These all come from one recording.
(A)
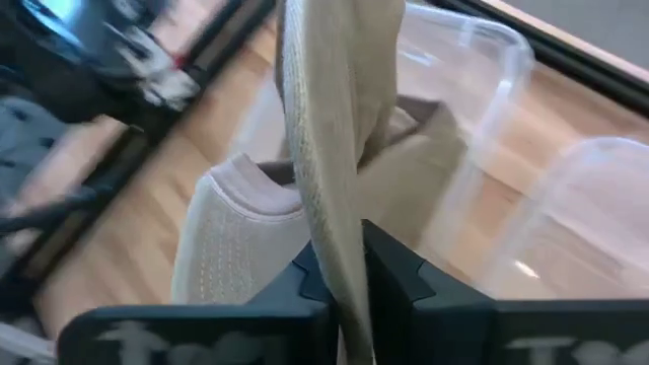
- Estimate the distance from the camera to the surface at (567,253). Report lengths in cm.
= 31.3
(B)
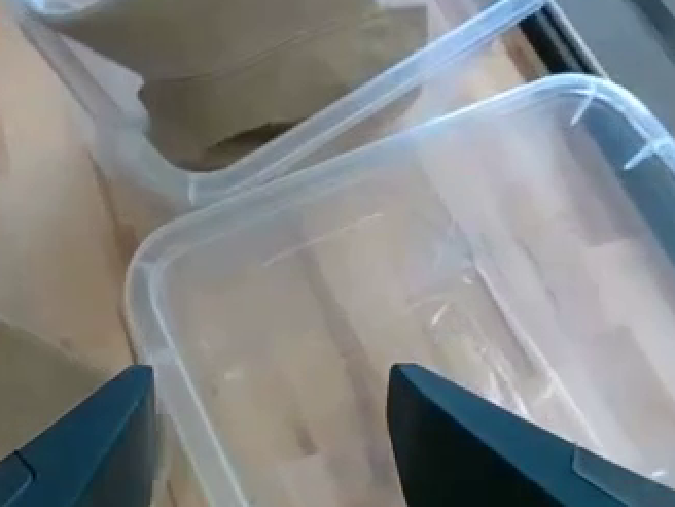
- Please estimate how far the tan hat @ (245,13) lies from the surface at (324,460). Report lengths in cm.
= 25.4
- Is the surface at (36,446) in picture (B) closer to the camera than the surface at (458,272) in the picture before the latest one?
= yes
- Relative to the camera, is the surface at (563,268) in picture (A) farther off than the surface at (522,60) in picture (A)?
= no
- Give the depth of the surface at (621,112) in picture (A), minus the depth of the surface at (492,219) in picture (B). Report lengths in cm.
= -16.0
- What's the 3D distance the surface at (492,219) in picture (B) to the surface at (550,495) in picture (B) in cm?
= 42.4
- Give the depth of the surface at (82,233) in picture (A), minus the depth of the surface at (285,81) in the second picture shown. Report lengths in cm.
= 14.2
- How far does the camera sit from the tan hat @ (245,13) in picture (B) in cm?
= 36.8
